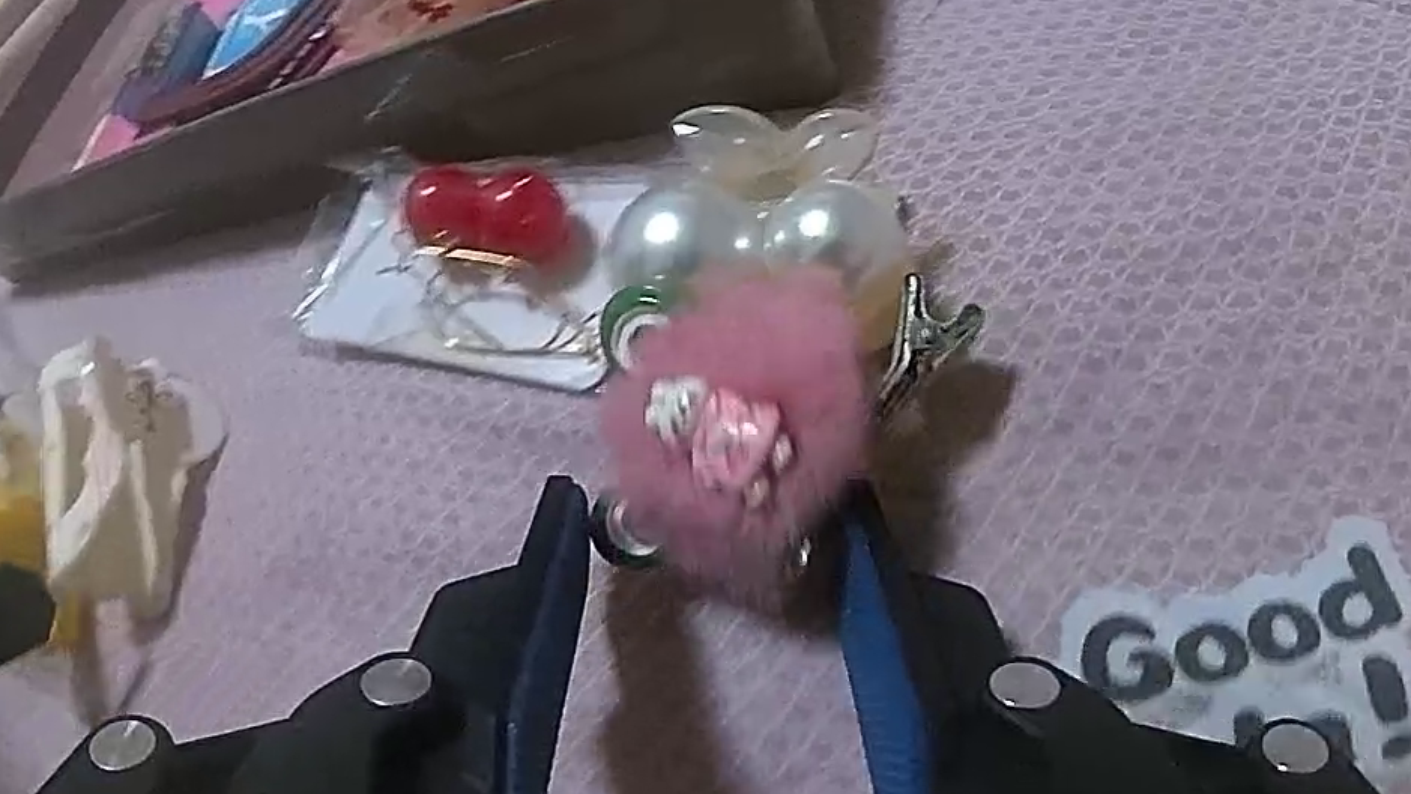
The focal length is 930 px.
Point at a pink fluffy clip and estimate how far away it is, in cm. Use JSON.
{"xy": [735, 421], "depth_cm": 10.7}
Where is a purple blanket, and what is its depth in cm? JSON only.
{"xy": [1371, 62], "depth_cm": 13.0}
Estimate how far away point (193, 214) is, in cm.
22.0
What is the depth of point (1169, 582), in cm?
10.3
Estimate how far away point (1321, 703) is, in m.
0.086
